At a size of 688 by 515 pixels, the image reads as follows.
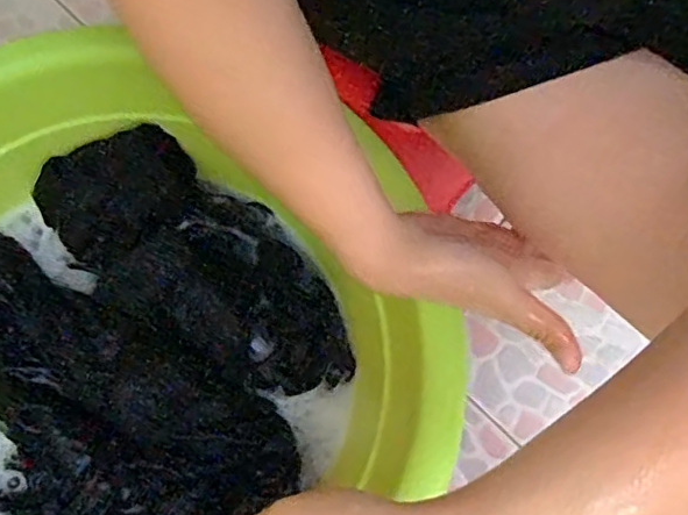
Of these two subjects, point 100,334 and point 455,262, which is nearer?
point 455,262

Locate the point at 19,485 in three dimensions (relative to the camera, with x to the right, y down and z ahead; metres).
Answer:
(-0.272, 0.191, 0.518)

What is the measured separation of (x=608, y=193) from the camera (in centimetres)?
37.3

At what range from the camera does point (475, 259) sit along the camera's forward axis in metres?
0.393

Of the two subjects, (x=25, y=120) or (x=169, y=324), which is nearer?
(x=25, y=120)

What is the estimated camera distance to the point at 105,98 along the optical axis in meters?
0.538

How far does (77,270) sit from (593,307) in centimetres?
50.0

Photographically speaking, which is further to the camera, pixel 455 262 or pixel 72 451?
pixel 72 451

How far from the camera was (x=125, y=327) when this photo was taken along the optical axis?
0.577 meters

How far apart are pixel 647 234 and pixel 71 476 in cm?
46.2

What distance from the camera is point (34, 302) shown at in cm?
55.9

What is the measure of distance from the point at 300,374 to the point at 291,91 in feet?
0.992

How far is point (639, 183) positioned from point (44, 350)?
46.9 centimetres

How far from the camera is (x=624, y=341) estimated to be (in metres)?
0.653

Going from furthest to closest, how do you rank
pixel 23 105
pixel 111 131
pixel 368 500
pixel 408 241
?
pixel 111 131 > pixel 23 105 > pixel 408 241 > pixel 368 500

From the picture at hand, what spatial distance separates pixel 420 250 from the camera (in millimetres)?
384

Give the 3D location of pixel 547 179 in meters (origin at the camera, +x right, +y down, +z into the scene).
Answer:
(0.115, -0.044, 0.402)

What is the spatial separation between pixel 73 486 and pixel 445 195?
0.401 meters

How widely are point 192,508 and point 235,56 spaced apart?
37.5 centimetres

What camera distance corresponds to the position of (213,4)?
0.305 m

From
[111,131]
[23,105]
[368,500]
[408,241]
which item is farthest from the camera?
[111,131]

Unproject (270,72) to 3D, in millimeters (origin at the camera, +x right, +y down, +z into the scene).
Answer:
(-38, -92, 333)

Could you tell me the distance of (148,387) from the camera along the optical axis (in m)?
0.566
